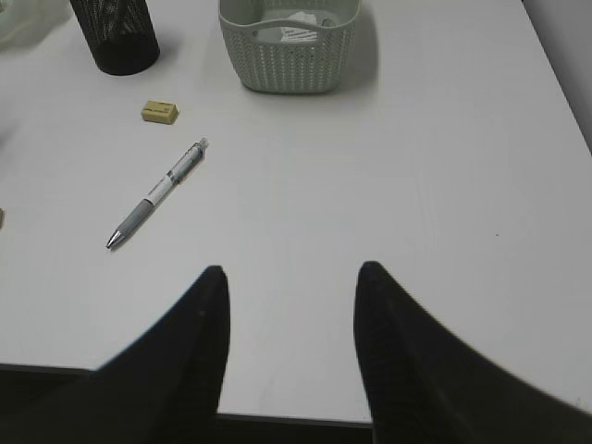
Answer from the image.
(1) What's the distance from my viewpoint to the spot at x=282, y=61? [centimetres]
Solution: 47.7 cm
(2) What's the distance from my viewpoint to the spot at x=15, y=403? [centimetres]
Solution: 32.5 cm
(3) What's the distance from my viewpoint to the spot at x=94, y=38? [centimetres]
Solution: 51.1 cm
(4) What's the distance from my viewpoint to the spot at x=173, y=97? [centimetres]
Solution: 51.9 cm
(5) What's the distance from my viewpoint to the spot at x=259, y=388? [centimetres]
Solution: 32.4 cm
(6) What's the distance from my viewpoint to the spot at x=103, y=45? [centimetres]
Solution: 51.7 cm
